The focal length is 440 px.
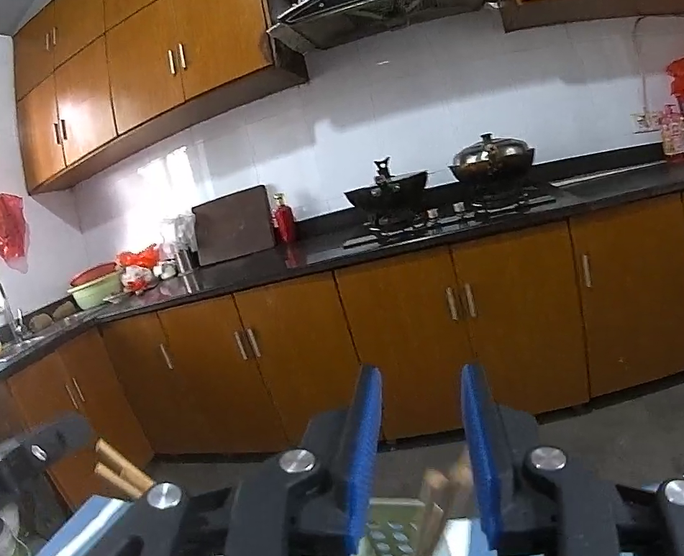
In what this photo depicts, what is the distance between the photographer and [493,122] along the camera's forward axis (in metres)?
1.693

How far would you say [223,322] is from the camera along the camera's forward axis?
1.563 metres

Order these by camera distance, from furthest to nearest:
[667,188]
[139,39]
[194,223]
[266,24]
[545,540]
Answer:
1. [194,223]
2. [139,39]
3. [266,24]
4. [667,188]
5. [545,540]

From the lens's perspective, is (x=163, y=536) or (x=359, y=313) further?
(x=359, y=313)

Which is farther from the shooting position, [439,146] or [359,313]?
[439,146]

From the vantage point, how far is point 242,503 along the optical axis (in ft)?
0.249

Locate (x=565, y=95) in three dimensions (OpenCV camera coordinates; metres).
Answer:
(0.920, -0.783, 1.582)

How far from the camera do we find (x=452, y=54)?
5.452 ft

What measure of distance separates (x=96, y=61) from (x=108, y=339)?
1256 millimetres

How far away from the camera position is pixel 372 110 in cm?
180.4

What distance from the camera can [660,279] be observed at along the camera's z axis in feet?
3.819

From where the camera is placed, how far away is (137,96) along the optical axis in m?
1.656

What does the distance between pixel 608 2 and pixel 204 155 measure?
1.921 m

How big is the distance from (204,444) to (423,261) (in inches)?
48.77

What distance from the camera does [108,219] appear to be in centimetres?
229.6

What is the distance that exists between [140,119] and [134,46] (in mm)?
342

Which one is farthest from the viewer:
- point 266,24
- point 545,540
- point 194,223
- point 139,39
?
point 194,223

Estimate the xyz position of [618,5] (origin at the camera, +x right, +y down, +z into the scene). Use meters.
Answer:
(1.051, -1.109, 1.261)

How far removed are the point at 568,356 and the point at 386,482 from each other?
0.754 metres

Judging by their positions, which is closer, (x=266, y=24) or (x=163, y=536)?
(x=163, y=536)

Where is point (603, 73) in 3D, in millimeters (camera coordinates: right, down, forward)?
(1091, -896, 1508)

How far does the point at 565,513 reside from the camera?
0.207 feet

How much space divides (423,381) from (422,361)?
0.077 meters
